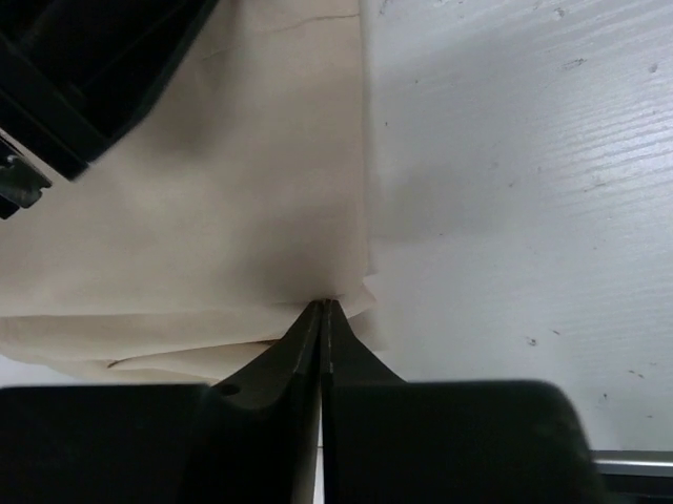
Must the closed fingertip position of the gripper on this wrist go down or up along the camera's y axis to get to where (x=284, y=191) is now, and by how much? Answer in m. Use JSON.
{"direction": "up", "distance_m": 0.044}

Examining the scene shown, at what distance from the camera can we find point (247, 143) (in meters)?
0.155

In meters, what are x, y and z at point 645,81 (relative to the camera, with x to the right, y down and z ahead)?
(0.086, -0.049, 0.115)

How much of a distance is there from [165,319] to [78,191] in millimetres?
70

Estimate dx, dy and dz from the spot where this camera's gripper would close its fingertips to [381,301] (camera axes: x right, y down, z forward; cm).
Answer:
(2.4, 0.2, 3.9)

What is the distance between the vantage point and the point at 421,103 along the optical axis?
0.137 m

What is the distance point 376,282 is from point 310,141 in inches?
2.66

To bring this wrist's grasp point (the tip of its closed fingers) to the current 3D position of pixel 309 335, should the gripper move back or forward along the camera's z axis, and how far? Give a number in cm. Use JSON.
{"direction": "back", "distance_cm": 4.2}

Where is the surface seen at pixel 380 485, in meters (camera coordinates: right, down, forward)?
(0.003, 0.016, 0.029)

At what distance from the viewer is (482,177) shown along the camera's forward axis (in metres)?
0.144

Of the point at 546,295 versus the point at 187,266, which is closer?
the point at 546,295

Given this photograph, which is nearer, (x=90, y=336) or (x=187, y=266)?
(x=187, y=266)

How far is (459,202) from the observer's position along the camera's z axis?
15.1 cm

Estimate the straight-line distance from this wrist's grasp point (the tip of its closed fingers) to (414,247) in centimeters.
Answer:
4.6

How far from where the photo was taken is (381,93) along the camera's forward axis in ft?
0.455

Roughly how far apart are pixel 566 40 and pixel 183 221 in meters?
0.151

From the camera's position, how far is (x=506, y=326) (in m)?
0.174

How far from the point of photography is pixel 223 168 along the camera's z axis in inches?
6.37

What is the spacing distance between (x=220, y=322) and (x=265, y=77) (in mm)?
113

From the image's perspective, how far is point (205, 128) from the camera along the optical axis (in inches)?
6.06

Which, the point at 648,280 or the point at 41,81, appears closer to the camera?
the point at 41,81

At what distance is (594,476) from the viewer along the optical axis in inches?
1.19

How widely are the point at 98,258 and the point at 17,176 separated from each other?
0.139 m

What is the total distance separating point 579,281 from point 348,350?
0.105 m

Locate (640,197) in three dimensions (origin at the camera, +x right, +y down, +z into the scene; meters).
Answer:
(0.097, -0.018, 0.132)

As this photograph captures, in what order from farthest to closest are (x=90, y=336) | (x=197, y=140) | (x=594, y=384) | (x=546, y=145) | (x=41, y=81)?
(x=90, y=336)
(x=594, y=384)
(x=197, y=140)
(x=546, y=145)
(x=41, y=81)

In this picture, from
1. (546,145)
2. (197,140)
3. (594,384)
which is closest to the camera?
(546,145)
